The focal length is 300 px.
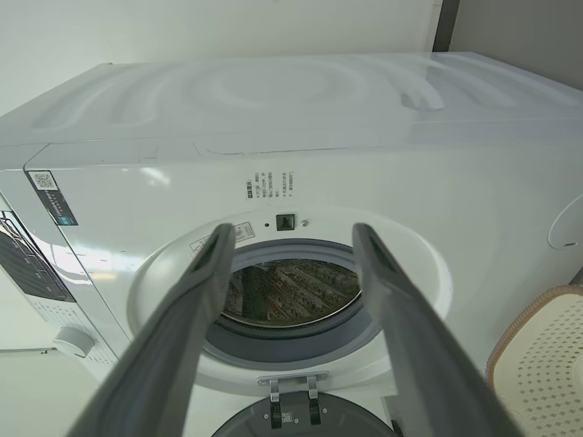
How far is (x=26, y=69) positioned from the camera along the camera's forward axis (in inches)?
28.99

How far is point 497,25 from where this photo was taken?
61.4cm

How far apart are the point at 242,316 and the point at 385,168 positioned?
465 mm

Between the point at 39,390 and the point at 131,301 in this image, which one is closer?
the point at 131,301

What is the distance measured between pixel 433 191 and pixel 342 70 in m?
0.362

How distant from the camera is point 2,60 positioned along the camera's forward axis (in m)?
0.715

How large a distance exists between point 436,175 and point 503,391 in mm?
440

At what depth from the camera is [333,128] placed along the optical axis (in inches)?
12.96

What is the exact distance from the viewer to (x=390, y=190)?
1.056 ft

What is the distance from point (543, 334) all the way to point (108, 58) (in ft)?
3.571

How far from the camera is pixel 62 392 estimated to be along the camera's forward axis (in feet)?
3.965

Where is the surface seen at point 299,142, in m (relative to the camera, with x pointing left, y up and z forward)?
(-0.008, 0.076, 0.300)

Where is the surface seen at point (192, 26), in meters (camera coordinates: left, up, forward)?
(0.247, 0.480, 0.731)

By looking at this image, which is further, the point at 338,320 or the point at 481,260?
the point at 338,320

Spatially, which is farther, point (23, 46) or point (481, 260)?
point (23, 46)

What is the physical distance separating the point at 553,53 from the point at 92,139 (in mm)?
730

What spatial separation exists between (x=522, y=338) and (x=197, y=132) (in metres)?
0.561

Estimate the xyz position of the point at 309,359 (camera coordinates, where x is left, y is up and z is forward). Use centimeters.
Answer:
(-3.5, -27.5, 58.2)

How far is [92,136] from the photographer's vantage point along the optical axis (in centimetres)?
32.3

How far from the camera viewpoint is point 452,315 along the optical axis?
1.596 ft

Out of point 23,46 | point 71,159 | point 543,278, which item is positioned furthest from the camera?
point 23,46

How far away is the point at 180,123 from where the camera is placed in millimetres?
348

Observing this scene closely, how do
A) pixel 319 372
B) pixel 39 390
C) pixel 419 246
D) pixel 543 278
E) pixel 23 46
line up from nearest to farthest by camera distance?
pixel 419 246 → pixel 543 278 → pixel 319 372 → pixel 23 46 → pixel 39 390
